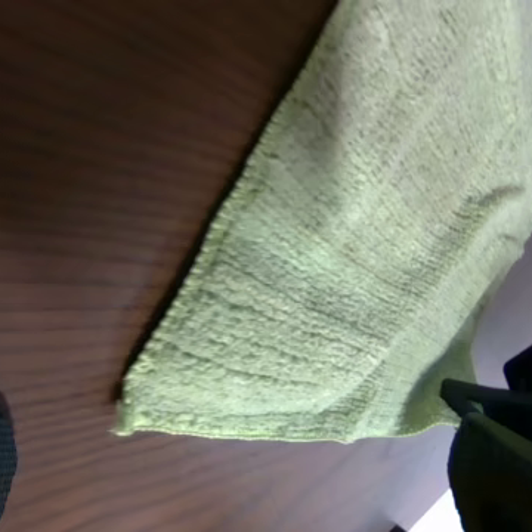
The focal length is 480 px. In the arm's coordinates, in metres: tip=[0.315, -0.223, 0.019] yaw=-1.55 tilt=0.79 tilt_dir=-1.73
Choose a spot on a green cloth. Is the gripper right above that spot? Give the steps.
Green cloth: pixel (457, 101)
Where the gripper would land: (124, 353)
Error right in the image: about 0.147 m
Error up in the image: about 0.035 m
Image right, in the arm's axes = (cos(yaw), sin(yaw)) = (cos(-1.55), sin(-1.55)) = (0.021, -1.000)
Image up, in the arm's axes = (-sin(yaw), cos(yaw)) = (1.000, 0.021)
Move = error right * image right + error up * image up = 0.147 * (0.021, -1.000) + 0.035 * (1.000, 0.021) = (0.038, -0.146) m
New position = tip + move = (0.315, -0.223) + (0.038, -0.146) = (0.353, -0.369) m
Distance to move = sqrt(0.038^2 + (-0.146)^2) = 0.151 m
Lined up (within 0.02 m)? 0.151 >= 0.02, so no
